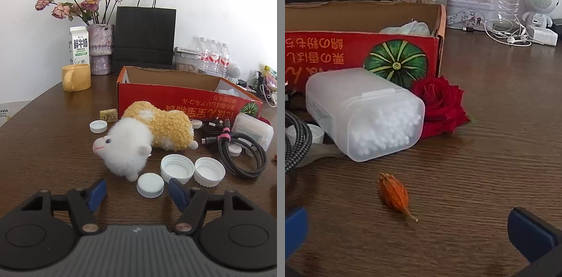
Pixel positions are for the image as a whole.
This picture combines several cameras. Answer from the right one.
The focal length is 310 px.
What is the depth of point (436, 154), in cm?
23.6
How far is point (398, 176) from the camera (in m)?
0.210
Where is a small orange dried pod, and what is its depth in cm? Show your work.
Pixel: (395, 195)
Edge pixels: (389, 207), (406, 189)
Size in pixels = sqrt((406 - 389)^2 + (207 - 189)^2) = 25 px
Real size ≈ 1.5 cm
Depth = focal length * real size / size in pixels = 310 * 1.5 / 25 = 18.6 cm
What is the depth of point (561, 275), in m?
0.065
